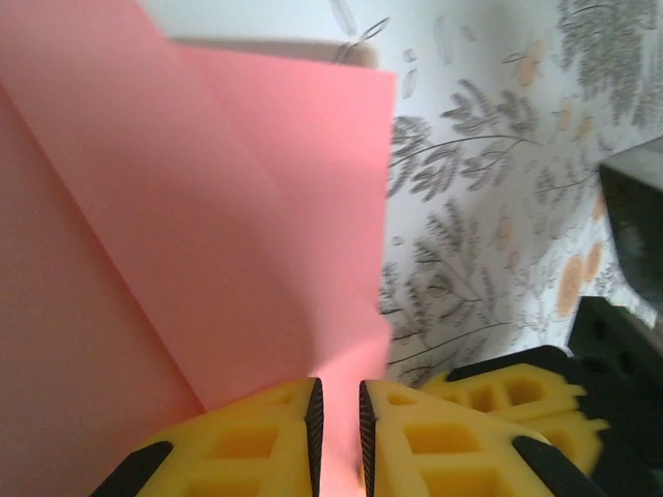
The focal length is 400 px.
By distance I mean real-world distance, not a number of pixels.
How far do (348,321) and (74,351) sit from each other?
0.06 metres

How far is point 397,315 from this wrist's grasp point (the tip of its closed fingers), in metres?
0.04

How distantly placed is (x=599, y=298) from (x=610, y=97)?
0.14 metres

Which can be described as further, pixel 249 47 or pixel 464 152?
pixel 464 152

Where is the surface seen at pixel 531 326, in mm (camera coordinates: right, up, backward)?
(102, -40, -208)

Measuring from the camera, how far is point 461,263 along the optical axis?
14.6cm

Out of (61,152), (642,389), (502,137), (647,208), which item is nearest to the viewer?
(61,152)

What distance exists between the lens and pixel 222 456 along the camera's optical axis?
6.7 centimetres

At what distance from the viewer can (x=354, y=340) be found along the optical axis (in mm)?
112

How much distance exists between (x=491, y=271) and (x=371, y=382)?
0.322 feet

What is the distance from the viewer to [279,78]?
0.08 metres

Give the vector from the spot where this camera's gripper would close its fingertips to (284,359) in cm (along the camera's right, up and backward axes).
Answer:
(-1.4, 0.8, -0.1)

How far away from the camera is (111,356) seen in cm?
7.0

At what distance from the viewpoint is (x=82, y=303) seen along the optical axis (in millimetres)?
65

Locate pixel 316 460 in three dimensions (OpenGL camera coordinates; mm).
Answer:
(-4, -47, -89)

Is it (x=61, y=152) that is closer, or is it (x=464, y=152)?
(x=61, y=152)

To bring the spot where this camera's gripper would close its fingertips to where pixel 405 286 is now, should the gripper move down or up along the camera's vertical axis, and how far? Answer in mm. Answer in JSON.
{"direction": "up", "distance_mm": 23}

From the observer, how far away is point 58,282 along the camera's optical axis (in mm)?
62

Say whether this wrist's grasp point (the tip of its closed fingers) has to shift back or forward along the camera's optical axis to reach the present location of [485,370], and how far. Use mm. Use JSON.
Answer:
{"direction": "forward", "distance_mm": 36}

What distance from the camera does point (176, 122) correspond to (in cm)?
6.9

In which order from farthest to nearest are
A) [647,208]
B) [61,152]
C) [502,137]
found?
[502,137]
[647,208]
[61,152]

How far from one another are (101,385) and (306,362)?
0.05 meters

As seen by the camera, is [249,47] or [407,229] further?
[407,229]

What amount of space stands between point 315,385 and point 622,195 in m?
0.09

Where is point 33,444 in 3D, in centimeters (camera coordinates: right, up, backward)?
(-4.9, -3.2, -6.5)

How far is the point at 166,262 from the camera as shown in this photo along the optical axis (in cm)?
7.2
